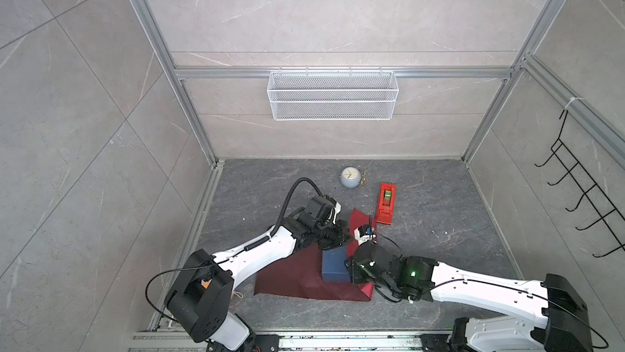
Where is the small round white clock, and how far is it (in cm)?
(349, 178), 111.0 cm
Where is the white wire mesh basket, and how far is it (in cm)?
(288, 99), 95.2 cm
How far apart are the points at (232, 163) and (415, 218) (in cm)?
82.9
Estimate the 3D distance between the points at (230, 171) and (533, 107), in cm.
117.2
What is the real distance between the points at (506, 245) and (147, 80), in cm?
136.7
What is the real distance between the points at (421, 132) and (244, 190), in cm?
79.8
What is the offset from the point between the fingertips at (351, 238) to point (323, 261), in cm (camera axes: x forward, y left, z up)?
1.2, 8.8, -7.4
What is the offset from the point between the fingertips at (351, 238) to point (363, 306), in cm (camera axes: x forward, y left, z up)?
-0.6, -3.7, -20.9
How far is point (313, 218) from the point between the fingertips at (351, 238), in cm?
22.1
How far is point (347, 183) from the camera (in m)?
1.115
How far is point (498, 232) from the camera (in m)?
1.048
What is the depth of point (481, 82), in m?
0.978
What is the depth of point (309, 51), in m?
0.889
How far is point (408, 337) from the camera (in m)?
0.778
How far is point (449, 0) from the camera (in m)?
0.782
